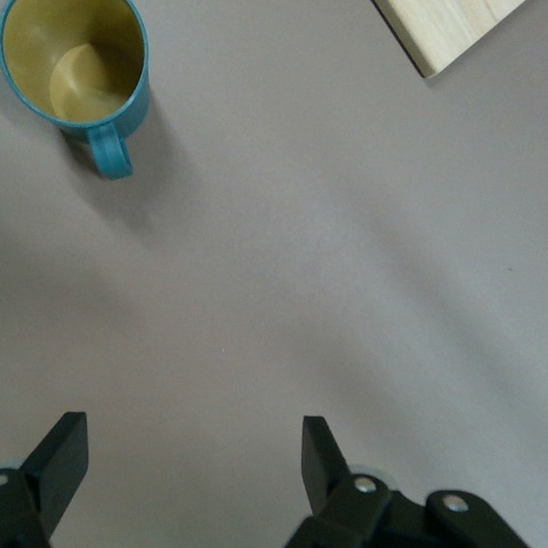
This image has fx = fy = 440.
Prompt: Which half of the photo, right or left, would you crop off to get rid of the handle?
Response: Left.

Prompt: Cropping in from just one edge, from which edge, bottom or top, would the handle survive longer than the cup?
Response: Top.

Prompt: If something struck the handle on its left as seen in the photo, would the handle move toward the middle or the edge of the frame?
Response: The middle.

